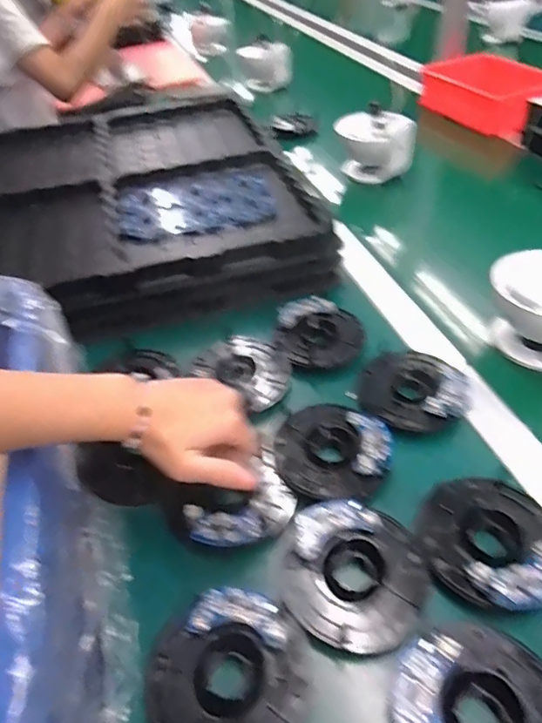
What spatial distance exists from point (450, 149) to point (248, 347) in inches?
35.03

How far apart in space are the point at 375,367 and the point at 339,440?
100 mm

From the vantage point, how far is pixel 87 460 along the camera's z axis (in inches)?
15.59

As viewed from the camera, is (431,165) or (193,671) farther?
(431,165)

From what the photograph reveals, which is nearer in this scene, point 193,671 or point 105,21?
point 193,671

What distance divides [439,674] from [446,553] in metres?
0.086

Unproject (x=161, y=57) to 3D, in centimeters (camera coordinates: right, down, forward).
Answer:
(-37.2, -103.3, 174.2)

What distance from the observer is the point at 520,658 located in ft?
1.050

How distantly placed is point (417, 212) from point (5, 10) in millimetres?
982

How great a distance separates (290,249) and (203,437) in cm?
31.3

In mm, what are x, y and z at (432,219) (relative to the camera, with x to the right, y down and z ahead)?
(395, -346, 1251)

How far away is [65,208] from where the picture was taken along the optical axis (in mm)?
725

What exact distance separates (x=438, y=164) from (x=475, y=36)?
58.1 cm

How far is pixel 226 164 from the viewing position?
81.3cm

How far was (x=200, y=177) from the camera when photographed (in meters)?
0.793

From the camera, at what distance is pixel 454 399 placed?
467 millimetres

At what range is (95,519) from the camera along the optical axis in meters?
0.390

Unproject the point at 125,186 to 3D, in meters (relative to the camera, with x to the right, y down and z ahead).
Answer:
(-0.215, -0.258, 0.756)

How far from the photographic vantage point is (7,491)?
31.4 cm

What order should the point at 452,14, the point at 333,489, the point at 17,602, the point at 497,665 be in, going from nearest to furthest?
the point at 17,602
the point at 497,665
the point at 333,489
the point at 452,14

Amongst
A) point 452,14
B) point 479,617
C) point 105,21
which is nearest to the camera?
point 479,617

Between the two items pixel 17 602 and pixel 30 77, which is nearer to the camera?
pixel 17 602

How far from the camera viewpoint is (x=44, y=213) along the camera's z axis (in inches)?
28.72
